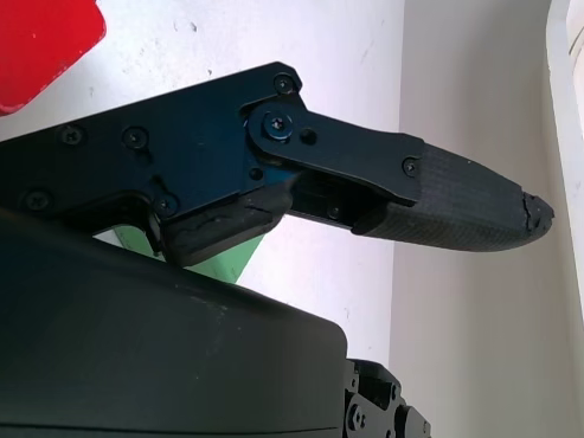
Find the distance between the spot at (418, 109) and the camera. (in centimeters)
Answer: About 119.8 centimeters
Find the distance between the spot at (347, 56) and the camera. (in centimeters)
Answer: About 52.0 centimeters
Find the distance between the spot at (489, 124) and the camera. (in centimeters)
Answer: About 108.3 centimeters
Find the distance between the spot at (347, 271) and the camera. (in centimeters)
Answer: About 47.9 centimeters
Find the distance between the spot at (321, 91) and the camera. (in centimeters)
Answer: About 43.5 centimeters
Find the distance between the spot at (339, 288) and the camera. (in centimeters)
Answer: About 45.4 centimeters
